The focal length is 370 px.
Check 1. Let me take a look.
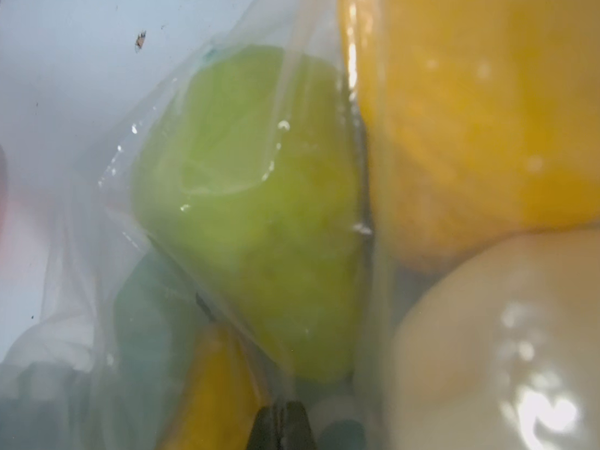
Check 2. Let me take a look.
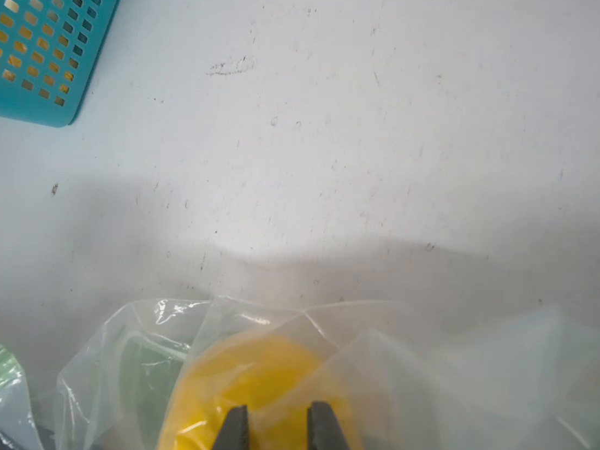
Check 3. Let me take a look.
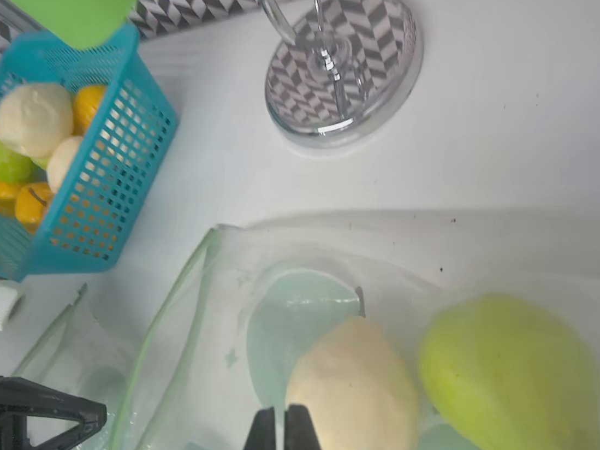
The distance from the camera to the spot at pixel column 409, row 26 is 31.0 cm.
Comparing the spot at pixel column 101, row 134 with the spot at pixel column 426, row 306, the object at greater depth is the spot at pixel column 101, row 134.
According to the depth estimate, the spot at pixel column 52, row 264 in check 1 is 22.9 cm from the camera.
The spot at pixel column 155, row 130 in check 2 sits 22.4 cm from the camera.
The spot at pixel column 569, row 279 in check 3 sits 23.2 cm from the camera.
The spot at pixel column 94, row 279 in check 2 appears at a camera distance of 22.2 cm.
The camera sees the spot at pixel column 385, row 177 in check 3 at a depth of 29.4 cm.
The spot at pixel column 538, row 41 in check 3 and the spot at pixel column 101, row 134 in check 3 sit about 36.1 cm from each other.
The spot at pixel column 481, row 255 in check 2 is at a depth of 13.3 cm.
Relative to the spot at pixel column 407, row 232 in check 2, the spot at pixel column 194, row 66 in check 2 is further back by 7.5 cm.
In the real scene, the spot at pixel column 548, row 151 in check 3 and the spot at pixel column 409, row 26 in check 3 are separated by 13.8 cm, point to point.
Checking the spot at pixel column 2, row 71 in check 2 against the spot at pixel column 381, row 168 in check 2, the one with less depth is the spot at pixel column 381, row 168 in check 2.
